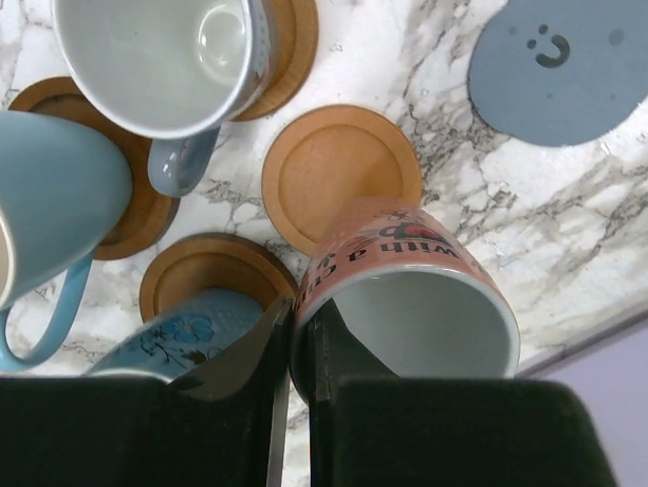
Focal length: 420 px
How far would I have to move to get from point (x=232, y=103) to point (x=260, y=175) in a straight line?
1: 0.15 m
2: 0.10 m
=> 2
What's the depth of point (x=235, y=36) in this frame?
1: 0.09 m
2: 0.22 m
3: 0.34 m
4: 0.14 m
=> 2
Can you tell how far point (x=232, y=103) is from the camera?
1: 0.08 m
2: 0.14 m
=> 2
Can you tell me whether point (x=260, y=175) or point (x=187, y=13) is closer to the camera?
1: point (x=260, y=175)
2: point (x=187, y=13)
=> 2
